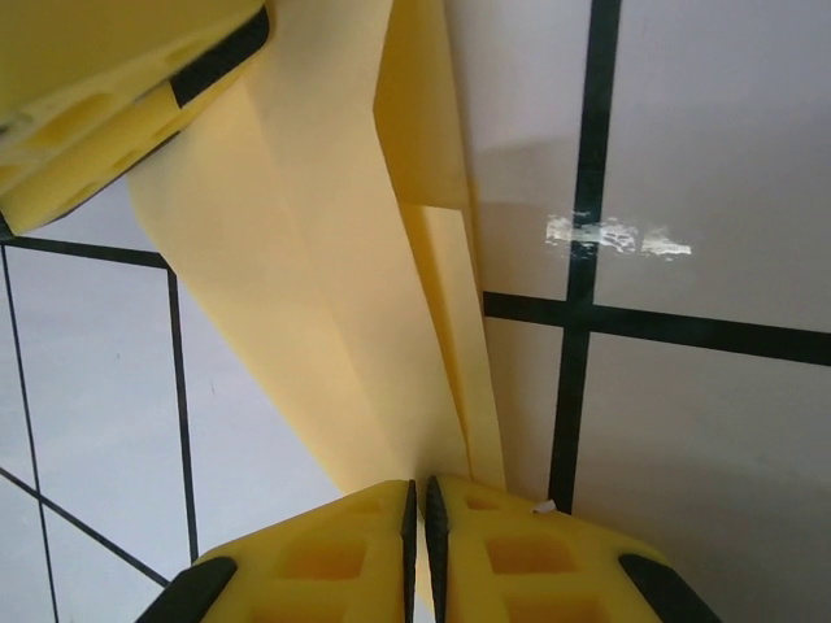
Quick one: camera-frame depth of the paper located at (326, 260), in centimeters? That's 9.5 cm.
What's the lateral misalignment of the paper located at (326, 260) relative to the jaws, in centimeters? Estimate: 1.9 cm left.
